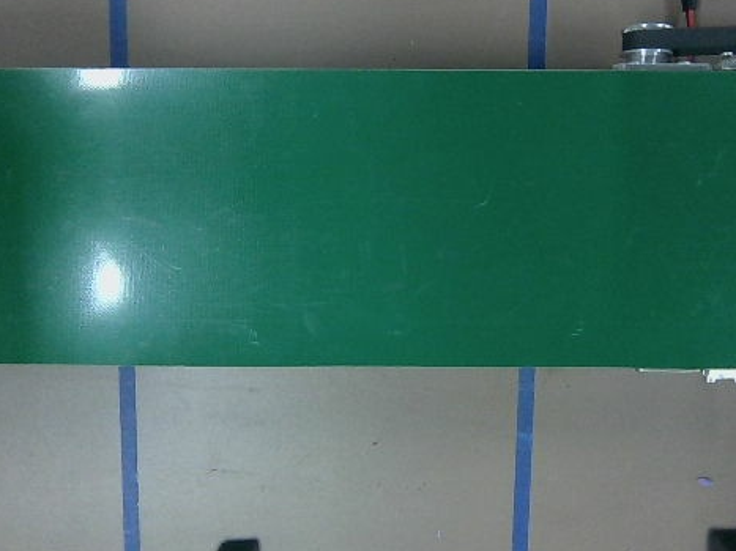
Estimate the distance between the camera and the point at (514, 336). Give it in millimetres. Format: JSON Answer: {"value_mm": 365}
How far back from the lens is the point at (293, 247)? Give it in millimetres. Format: JSON Answer: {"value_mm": 369}
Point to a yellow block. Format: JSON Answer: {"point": null}
